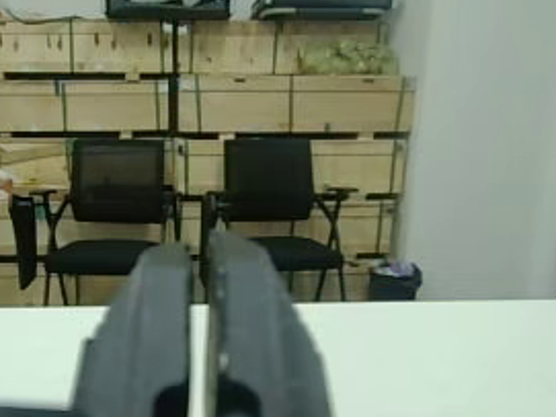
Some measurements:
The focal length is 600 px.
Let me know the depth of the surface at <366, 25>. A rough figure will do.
3.2 m

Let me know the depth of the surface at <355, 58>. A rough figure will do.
3.1 m

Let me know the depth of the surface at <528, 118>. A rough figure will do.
2.8 m

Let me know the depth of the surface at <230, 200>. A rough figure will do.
2.8 m

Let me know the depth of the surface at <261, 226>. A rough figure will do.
2.9 m

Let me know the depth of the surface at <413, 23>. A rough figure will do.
2.9 m

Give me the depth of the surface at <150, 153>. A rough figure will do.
2.8 m

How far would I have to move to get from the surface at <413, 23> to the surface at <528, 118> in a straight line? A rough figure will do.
0.6 m

